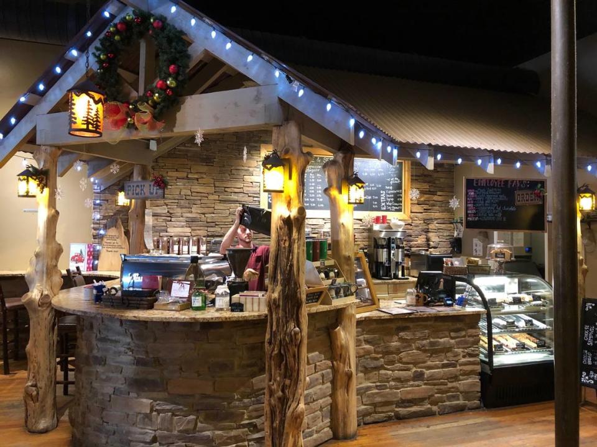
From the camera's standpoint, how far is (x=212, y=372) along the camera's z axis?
4312 mm

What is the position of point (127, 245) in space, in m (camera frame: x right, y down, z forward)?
(-2.81, 0.36, 8.04)

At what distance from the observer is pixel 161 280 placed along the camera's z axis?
5004 mm

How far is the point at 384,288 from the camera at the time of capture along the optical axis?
24.6 ft

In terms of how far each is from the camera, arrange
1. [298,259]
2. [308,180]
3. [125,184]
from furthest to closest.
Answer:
[308,180]
[125,184]
[298,259]

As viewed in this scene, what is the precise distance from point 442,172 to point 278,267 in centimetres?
627

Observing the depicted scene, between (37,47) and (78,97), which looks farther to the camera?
(37,47)

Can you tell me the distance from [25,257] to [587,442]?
28.6 ft

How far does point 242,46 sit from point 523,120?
484 centimetres

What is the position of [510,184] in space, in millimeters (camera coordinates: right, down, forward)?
(3008, -552, 6930)

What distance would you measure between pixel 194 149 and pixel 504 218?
490 centimetres

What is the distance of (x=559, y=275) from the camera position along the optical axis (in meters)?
3.00

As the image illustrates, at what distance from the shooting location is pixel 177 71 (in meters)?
4.55

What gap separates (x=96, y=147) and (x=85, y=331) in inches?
91.6

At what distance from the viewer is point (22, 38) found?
23.9 ft

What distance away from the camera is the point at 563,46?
3.05 meters

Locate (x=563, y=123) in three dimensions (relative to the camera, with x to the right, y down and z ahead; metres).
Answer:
(1.65, -0.62, 3.04)

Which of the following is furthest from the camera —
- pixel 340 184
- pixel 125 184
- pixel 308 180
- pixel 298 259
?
pixel 308 180

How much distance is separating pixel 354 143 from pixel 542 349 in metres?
3.93

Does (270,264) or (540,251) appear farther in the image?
(540,251)

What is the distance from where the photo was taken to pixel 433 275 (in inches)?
245

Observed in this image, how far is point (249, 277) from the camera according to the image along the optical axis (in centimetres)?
468
